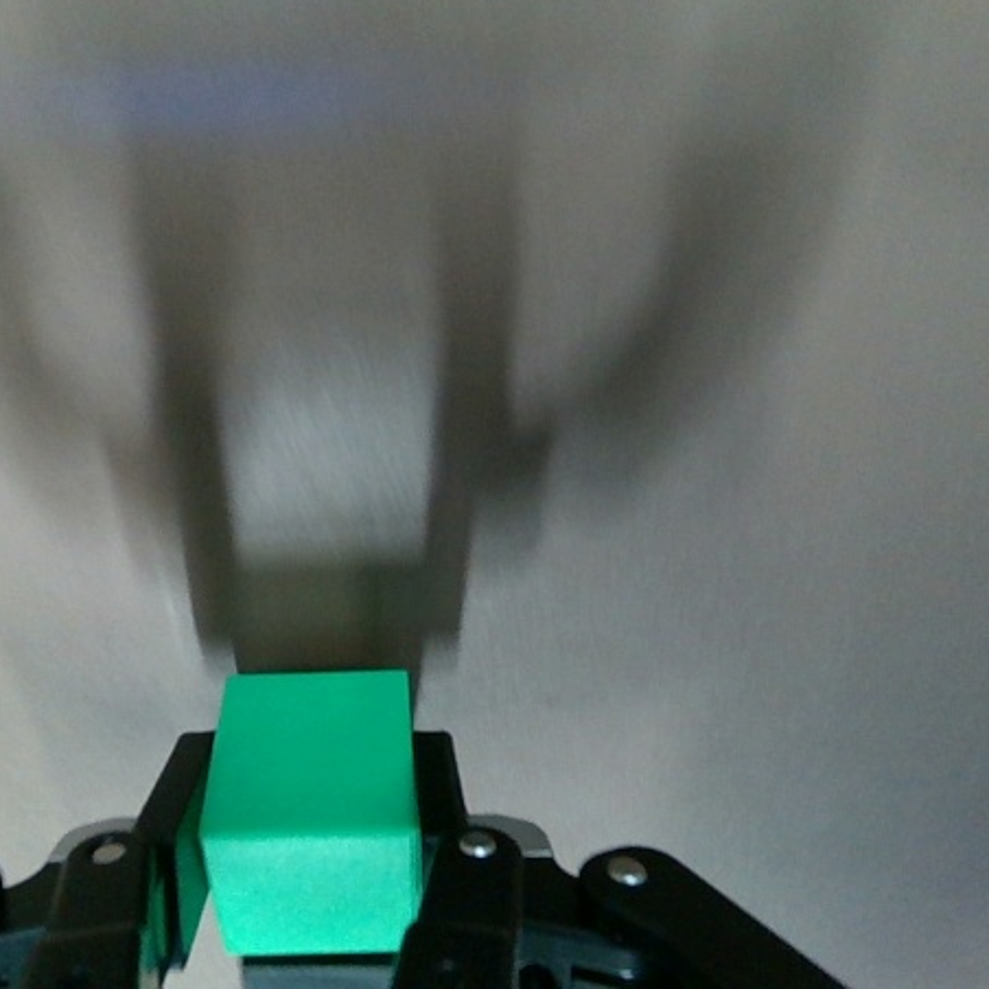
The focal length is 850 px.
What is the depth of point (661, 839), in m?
0.21
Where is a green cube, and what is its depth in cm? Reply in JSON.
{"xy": [309, 823], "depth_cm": 13.3}
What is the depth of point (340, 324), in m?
0.13
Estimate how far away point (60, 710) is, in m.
0.18
